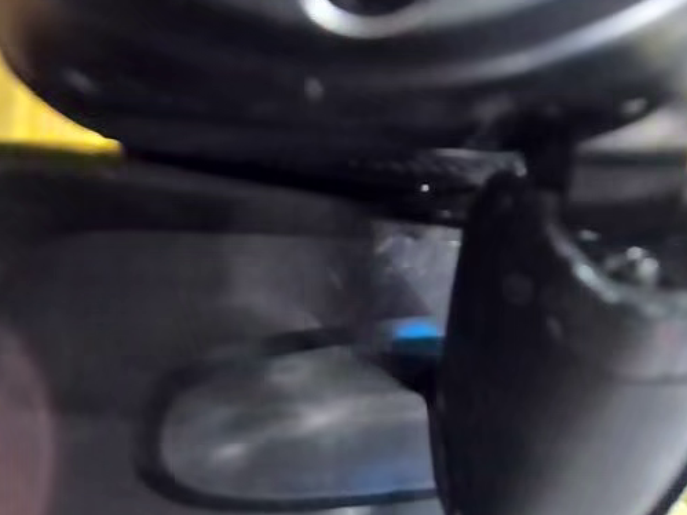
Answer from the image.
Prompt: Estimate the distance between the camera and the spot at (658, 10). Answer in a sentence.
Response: Its depth is about 0.042 metres.

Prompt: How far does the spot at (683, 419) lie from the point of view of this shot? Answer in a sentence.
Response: The spot at (683, 419) sits about 0.049 metres away.

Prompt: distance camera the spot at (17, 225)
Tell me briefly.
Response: Roughly 0.068 metres from the viewpoint.

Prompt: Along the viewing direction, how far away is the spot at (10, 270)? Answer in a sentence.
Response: It's about 0.070 metres away.

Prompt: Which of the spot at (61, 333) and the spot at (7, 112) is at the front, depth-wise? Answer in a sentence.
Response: I'd say the spot at (61, 333).

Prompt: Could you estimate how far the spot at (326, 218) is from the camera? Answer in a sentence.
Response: It's 0.083 metres away.

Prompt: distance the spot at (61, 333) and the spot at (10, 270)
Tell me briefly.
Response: About 0.013 metres, straight-line.

